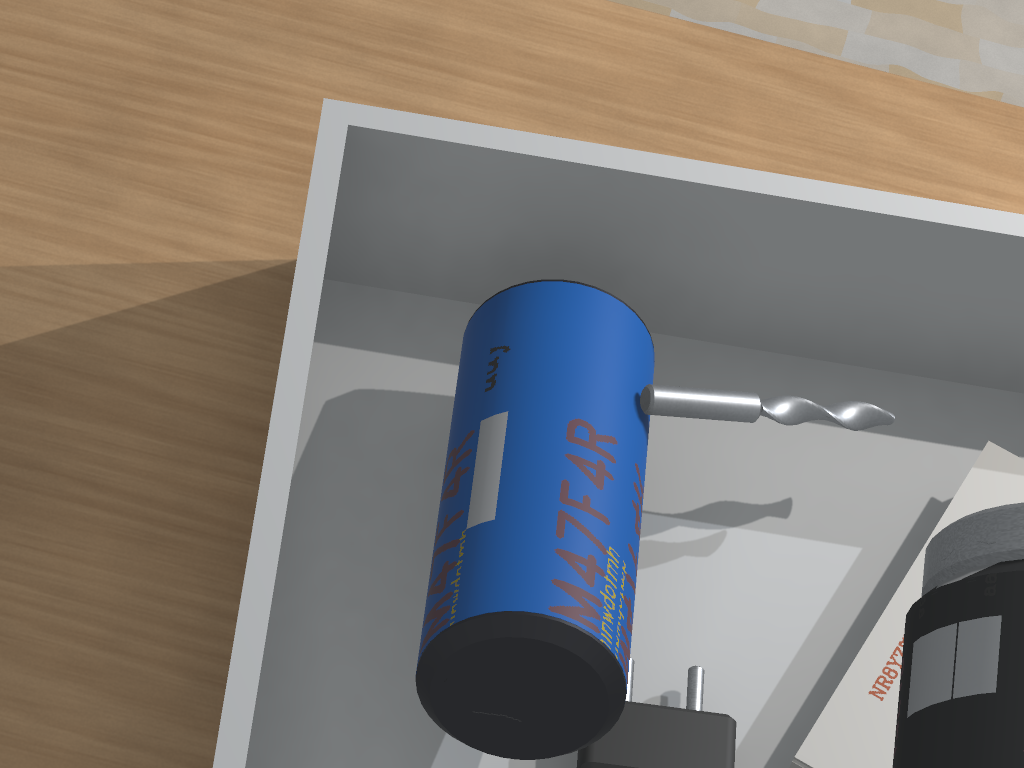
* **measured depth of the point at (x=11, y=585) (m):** 1.001
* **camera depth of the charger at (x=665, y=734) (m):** 0.982
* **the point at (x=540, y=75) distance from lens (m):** 1.123
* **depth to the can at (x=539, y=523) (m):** 0.945
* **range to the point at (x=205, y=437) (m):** 1.035
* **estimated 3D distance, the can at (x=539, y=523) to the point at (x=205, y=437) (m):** 0.130
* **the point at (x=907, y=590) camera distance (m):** 1.010
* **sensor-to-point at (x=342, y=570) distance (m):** 1.014
